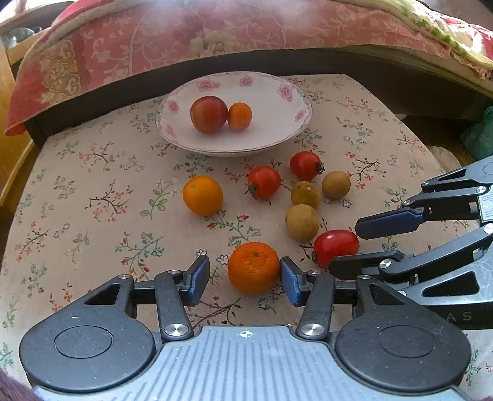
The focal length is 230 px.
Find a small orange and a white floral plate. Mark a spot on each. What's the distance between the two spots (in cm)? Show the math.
Small orange: at (254, 267), depth ≈ 14.3 cm
White floral plate: at (281, 107), depth ≈ 27.2 cm
Gap in the image plane ≈ 17.0 cm
Depth gap = 27.2 - 14.3 = 12.9 cm
Total distance = sqrt(gap in the image plane^2 + depth gap^2) = sqrt(17.0^2 + 12.9^2) = 21.3 cm
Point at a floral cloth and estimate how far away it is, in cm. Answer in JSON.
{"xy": [101, 210], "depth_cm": 20.0}
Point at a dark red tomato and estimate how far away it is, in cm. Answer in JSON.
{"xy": [331, 244], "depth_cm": 15.6}
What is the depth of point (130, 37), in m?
0.24
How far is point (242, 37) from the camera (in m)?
0.28
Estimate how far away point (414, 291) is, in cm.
7.5
